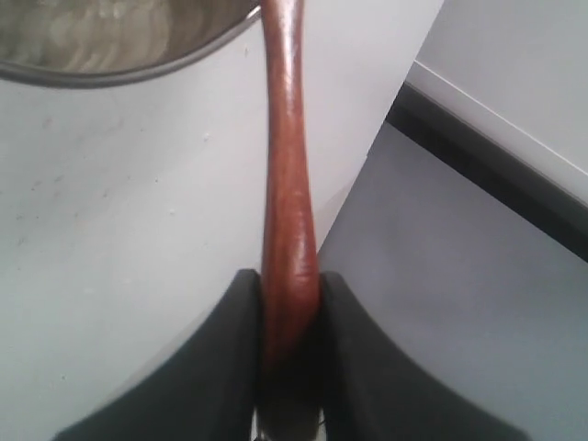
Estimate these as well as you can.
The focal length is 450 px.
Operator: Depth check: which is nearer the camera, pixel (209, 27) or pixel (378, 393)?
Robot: pixel (378, 393)
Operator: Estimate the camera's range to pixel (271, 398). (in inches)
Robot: 4
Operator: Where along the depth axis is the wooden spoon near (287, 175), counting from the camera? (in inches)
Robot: 4
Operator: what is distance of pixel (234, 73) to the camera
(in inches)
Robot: 10
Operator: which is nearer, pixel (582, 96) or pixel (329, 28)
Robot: pixel (329, 28)
